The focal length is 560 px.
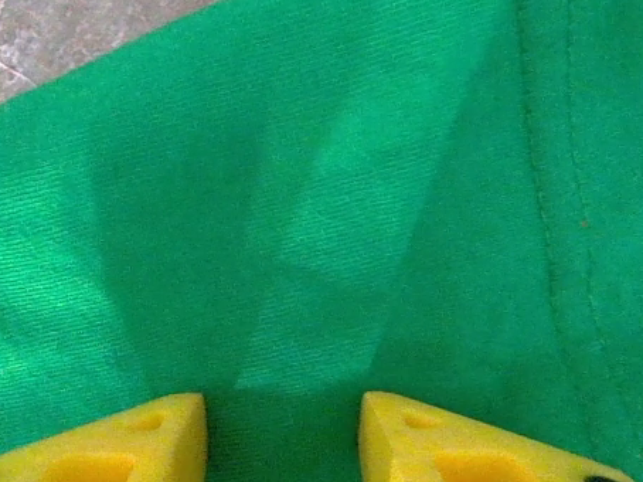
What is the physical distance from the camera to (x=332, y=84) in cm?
8.4

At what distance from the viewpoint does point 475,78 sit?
85 mm

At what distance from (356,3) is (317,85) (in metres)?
0.01

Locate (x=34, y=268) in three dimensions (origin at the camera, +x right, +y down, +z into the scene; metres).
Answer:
(-0.045, 0.004, 0.085)

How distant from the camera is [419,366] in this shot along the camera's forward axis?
0.09m

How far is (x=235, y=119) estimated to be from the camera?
3.31 inches

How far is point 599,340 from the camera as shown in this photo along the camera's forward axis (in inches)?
3.66

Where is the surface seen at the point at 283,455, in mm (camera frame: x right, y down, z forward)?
(-6, 35, 93)

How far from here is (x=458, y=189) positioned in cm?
8.8

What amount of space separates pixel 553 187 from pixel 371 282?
0.106 ft

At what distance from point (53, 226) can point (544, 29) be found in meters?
0.08

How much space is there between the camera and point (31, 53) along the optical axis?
86mm

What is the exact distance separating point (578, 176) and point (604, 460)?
47mm

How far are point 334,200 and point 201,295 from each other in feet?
0.09

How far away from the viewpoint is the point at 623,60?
89 millimetres

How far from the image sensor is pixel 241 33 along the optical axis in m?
0.08

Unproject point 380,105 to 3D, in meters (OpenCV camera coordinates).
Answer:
(0.009, -0.021, 0.085)

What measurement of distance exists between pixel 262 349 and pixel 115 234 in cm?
3.0
